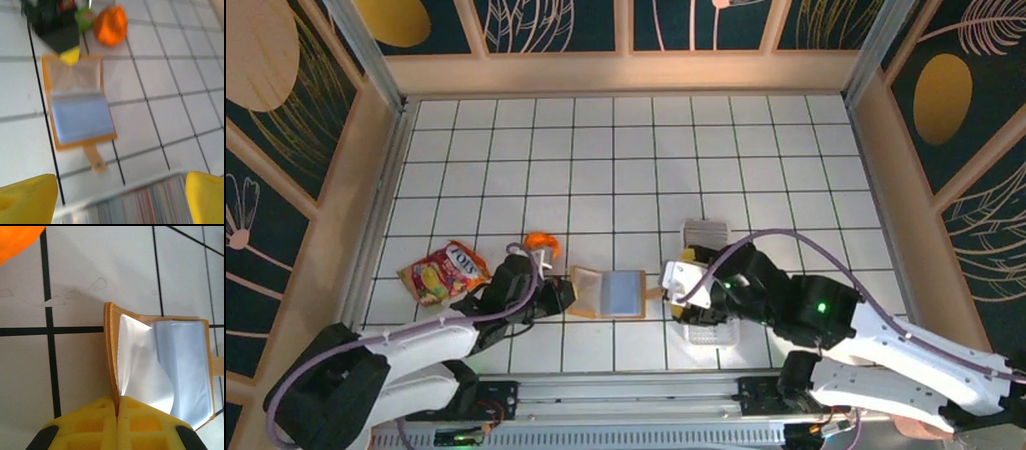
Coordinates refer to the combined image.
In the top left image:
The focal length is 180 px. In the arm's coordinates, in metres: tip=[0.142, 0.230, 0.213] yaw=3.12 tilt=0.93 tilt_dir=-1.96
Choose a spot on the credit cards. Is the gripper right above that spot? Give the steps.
Credit cards: at (144, 205)
Spot straight below the gripper: (58, 186)
Error right in the picture ≈ 0.108 m
Error up in the picture ≈ -0.026 m
Picture right, in the arm's axes = (cos(yaw), sin(yaw)) = (cos(3.12), sin(3.12)) = (-1.000, 0.022)
Picture up, in the arm's axes = (-sin(yaw), cos(yaw)) = (-0.022, -1.000)
Move = error right × picture right + error up × picture up = 0.108 × (-1.000, 0.022) + (-0.026) × (-0.022, -1.000) = (-0.107, 0.028) m
New position = tip + move = (0.142, 0.230) + (-0.107, 0.028) = (0.035, 0.258) m
Length of the move = √((-0.107)² + 0.028²) = 0.111 m
Lined up (within 0.02 m)? 0.111 ≥ 0.02, so no
